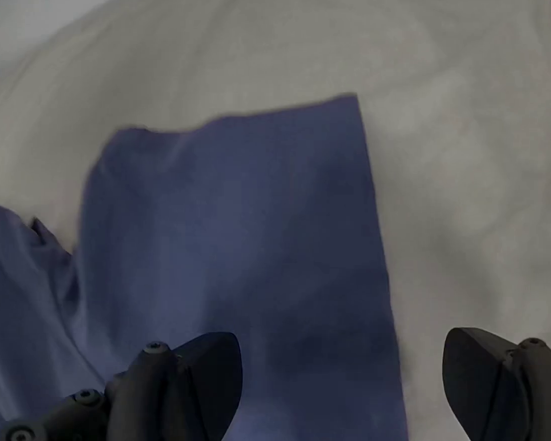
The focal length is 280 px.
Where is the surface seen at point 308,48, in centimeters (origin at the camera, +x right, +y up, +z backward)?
(2.0, 13.4, -19.7)

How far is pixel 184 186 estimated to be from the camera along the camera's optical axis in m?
0.17

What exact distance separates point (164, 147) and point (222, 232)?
0.276ft

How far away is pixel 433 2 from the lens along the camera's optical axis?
0.641 ft

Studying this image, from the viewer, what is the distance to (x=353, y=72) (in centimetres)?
17.4

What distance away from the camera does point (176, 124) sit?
0.640 ft

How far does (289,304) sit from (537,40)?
0.30 metres

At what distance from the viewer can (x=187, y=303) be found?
141 mm

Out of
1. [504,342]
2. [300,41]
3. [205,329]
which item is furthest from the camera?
[300,41]

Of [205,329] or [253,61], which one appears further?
[253,61]

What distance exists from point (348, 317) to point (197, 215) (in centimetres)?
9.7

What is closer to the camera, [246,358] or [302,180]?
[246,358]

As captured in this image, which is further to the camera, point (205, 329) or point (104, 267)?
point (104, 267)

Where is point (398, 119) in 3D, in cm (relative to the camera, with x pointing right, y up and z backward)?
(7.1, 6.1, -15.0)

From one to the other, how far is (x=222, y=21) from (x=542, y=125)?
0.31 m

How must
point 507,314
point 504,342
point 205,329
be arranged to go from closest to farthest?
point 504,342, point 507,314, point 205,329

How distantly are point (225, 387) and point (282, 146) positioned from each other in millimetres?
126

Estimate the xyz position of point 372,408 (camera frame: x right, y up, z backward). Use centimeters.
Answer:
(3.6, -8.1, -10.0)

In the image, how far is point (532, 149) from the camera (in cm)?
11.9

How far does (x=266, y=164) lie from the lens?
15.9 centimetres

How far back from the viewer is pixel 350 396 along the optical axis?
0.10 m

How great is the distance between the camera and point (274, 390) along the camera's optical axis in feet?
0.37

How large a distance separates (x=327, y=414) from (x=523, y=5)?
42.2 cm
